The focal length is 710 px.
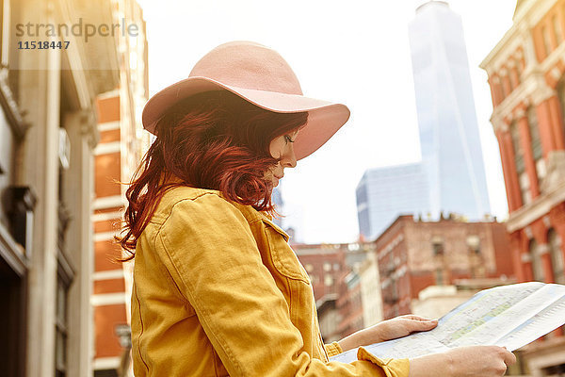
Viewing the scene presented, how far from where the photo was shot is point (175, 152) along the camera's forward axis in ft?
5.99

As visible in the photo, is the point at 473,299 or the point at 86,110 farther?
the point at 86,110

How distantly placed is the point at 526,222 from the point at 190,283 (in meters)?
31.1

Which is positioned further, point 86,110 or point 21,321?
point 86,110

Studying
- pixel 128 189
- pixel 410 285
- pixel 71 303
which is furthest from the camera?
pixel 410 285

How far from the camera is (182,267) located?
1.55m

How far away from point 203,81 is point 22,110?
7.21 meters

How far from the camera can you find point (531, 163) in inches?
1203

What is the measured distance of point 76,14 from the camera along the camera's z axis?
39.1ft

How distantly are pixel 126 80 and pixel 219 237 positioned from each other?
2867cm

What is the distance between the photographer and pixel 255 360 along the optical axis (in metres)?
1.44

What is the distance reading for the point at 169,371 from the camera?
1.59 m

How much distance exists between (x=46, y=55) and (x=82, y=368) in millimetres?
5805

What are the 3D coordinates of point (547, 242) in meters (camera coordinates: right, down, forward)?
(11.08, 2.26, 29.55)

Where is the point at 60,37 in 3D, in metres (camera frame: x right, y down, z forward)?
(-3.19, -2.18, 10.18)

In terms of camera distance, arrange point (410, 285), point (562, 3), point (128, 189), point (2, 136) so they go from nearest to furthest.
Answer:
point (128, 189) < point (2, 136) < point (562, 3) < point (410, 285)

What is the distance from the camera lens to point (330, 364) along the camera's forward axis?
1500mm

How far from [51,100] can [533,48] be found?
24.9m

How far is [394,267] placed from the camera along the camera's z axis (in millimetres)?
52719

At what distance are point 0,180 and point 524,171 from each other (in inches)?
1104

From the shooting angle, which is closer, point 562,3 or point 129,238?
point 129,238

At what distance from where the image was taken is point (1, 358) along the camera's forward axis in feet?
24.2

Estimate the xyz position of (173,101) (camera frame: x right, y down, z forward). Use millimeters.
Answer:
(-296, -237, 1923)
